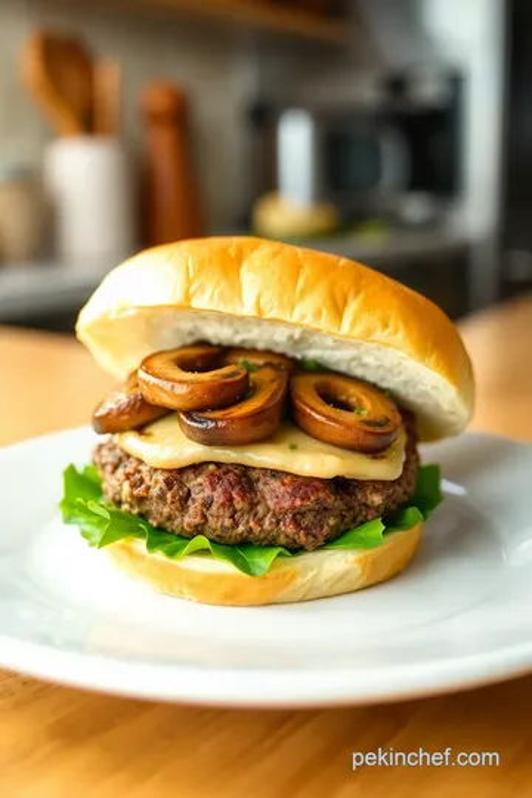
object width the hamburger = 12.1 cm
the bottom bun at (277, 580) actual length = 8.3 cm
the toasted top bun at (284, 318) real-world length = 10.9 cm
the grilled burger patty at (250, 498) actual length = 8.7 cm
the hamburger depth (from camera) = 43.6 cm
